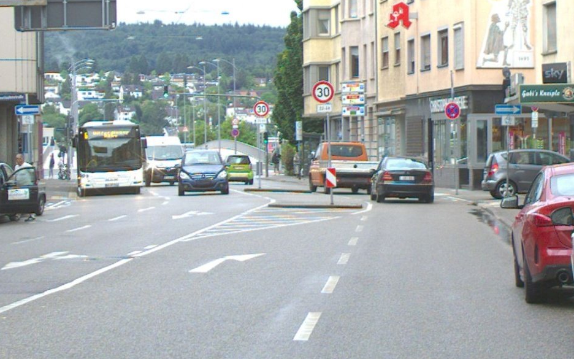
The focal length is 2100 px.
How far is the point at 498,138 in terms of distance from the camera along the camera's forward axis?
76976mm

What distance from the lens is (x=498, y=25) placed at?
252 ft

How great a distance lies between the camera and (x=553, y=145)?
74610 mm

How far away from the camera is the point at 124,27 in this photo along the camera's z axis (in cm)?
5663

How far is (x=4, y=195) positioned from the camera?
157 ft

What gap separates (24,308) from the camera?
20711 millimetres

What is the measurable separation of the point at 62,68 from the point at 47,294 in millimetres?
55235

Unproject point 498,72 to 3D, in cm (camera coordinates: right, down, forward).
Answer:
(770, -389, 7687)

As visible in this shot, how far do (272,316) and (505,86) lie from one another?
57.7 metres

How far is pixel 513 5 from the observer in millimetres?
76899

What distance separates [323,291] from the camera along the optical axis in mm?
23426

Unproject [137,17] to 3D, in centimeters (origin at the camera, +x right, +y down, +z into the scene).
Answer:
(-405, -435, 5672)

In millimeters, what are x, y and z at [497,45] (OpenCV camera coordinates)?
(7690, -4844, 76900)

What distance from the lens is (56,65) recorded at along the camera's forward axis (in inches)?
2913
